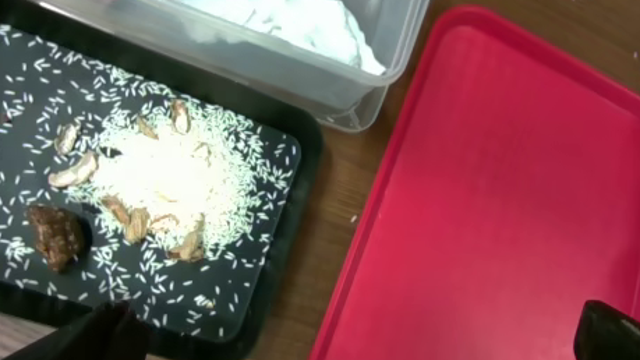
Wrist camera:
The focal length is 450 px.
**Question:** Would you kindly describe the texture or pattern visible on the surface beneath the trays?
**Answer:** The surface has a brown wood-grain look.

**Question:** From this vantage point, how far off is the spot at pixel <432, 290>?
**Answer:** The spot at pixel <432, 290> sits about 0.373 m away.

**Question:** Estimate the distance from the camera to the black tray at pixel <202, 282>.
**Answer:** Maybe 0.340 m.

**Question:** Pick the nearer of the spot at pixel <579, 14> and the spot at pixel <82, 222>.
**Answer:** Looks like the spot at pixel <82, 222>.

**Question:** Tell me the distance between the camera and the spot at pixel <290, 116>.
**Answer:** Estimated at 0.347 m.

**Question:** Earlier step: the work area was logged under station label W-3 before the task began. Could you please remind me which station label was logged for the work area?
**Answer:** The work area was logged under station label W-3.

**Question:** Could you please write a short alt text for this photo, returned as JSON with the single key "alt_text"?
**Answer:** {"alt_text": "A black tray with scattered white grains and brown pieces, beside a red tray and a clear plastic container on a wooden surface."}

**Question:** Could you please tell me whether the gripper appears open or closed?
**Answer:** The gripper appears open, with its dark fingers far apart at the lower left and lower right edges.

